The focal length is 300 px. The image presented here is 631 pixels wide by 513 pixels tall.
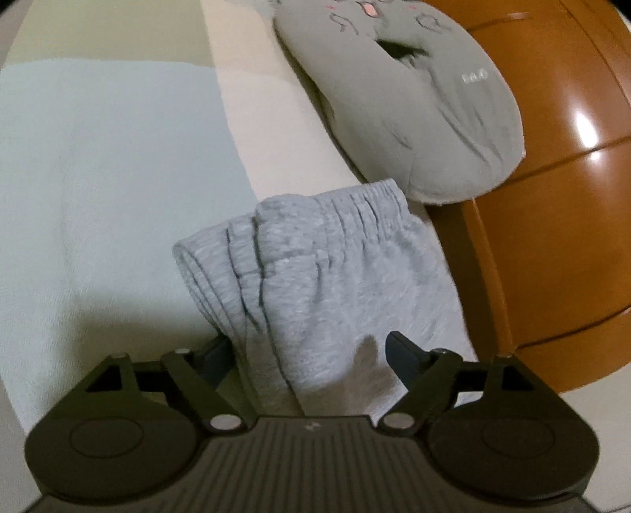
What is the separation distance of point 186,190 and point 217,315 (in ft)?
0.237

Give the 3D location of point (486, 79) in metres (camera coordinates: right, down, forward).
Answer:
(0.219, -0.236, 0.266)

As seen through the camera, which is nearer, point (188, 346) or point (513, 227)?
point (188, 346)

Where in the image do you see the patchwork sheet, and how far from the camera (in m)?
(99, 178), 0.111 m

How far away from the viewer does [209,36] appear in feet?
0.609

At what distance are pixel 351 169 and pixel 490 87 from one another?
22.4 centimetres

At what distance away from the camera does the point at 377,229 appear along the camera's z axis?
201mm

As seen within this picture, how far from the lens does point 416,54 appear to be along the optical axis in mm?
290

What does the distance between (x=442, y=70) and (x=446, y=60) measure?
0.85 inches

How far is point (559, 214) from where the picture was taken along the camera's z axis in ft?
1.030

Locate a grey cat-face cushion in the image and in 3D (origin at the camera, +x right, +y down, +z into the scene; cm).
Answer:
(402, 95), at (8.9, -16.8, 24.4)

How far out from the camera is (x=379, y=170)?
0.262 meters

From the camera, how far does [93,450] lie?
4.1cm

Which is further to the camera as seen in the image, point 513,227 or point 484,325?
point 484,325

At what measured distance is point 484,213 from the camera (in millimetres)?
380

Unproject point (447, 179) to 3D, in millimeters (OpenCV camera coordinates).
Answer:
(137, -89, 269)

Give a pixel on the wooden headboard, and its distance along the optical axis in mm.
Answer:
(552, 197), 315 mm

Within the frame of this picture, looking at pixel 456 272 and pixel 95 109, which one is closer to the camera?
pixel 95 109

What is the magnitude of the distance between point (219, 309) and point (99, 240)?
0.066 m

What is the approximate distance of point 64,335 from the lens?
87mm
